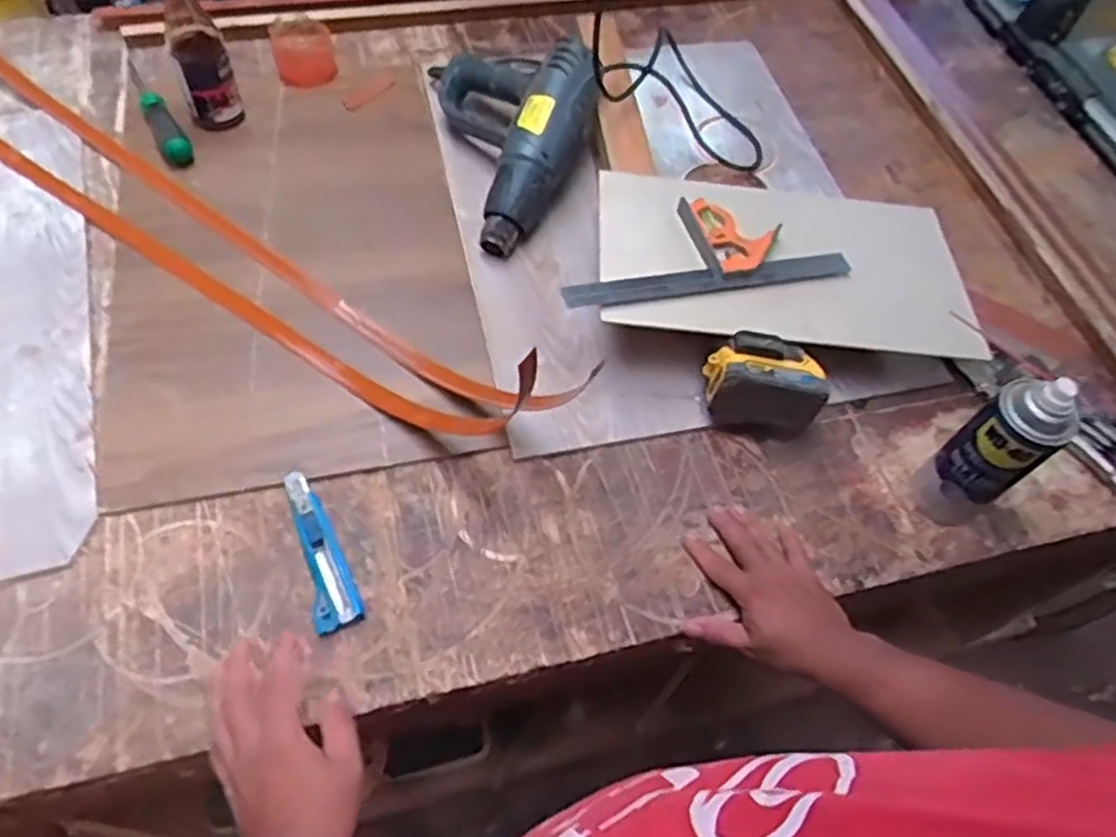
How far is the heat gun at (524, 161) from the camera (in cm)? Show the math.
Edges: (452, 57), (512, 254)
Actual span across the view ~ 24.4 cm
Span in pixels = sqrt((512 - 452)**2 + (254 - 57)**2) = 206 px
Focal length ~ 770 px
Depth = focal length * actual span / span in pixels = 770 * 24.4 / 206 = 91.2 cm
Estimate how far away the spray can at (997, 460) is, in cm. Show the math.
Edges: (917, 506), (1077, 383)
Actual span across the view ~ 17.7 cm
Span in pixels = sqrt((1077 - 917)**2 + (506 - 383)**2) = 202 px
Depth = focal length * actual span / span in pixels = 770 * 17.7 / 202 = 67.5 cm
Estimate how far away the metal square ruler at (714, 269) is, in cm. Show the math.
Edges: (561, 295), (845, 258)
Actual span across the view ~ 28.7 cm
Span in pixels = sqrt((845 - 561)**2 + (295 - 258)**2) = 286 px
Depth = focal length * actual span / span in pixels = 770 * 28.7 / 286 = 77.3 cm
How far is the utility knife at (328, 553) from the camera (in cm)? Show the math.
Edges: (299, 472), (334, 632)
Actual span across the view ~ 14.2 cm
Span in pixels = sqrt((334 - 299)**2 + (632 - 472)**2) = 164 px
Depth = focal length * actual span / span in pixels = 770 * 14.2 / 164 = 66.7 cm
